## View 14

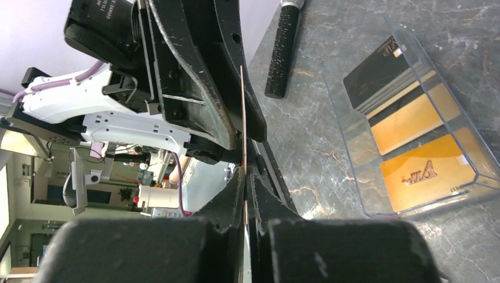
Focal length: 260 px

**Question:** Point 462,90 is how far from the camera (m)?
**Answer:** ~0.242 m

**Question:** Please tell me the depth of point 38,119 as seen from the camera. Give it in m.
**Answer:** ~0.406 m

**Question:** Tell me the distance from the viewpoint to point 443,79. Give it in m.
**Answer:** ~0.257 m

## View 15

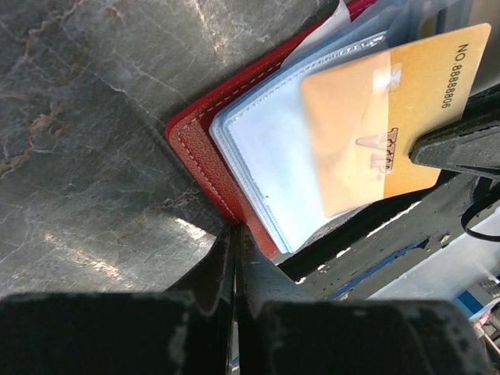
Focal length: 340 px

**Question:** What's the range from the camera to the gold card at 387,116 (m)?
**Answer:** ~0.121 m

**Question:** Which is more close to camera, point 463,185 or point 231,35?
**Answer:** point 231,35

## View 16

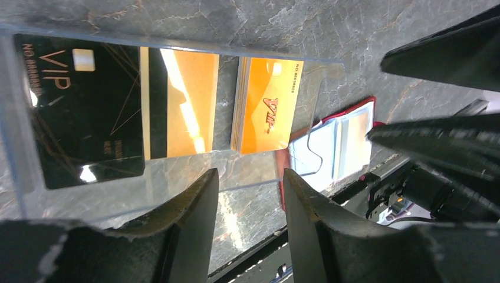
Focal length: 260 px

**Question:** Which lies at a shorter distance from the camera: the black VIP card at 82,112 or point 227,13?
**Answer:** the black VIP card at 82,112

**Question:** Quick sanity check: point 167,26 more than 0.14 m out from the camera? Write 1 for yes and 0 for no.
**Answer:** 1

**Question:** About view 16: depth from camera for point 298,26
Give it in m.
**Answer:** ~0.229 m

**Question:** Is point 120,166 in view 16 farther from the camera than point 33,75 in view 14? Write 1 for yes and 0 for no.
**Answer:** 0

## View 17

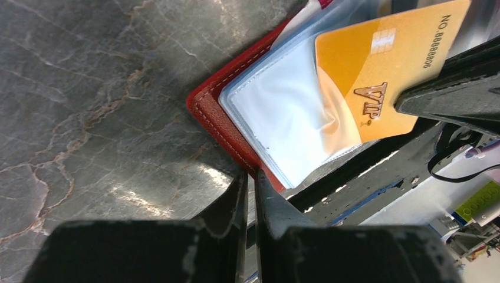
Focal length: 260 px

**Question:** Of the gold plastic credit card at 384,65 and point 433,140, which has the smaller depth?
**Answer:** the gold plastic credit card at 384,65

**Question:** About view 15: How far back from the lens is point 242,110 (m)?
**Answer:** ~0.102 m

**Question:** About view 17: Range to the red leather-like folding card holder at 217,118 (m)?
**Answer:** ~0.111 m

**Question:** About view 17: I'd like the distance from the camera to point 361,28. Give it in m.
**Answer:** ~0.097 m

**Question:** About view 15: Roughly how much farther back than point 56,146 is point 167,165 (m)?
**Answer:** ~0.021 m

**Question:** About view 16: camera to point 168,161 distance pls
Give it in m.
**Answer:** ~0.214 m

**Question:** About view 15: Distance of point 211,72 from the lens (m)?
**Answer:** ~0.096 m

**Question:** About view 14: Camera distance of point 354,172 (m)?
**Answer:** ~0.334 m

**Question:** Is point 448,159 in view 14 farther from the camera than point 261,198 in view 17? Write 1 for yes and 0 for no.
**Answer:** 1

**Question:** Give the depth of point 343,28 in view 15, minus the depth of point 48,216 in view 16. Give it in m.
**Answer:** -0.078 m

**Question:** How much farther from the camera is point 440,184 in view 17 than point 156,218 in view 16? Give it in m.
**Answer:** 0.282 m

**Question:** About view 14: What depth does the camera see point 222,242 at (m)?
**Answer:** ~0.043 m

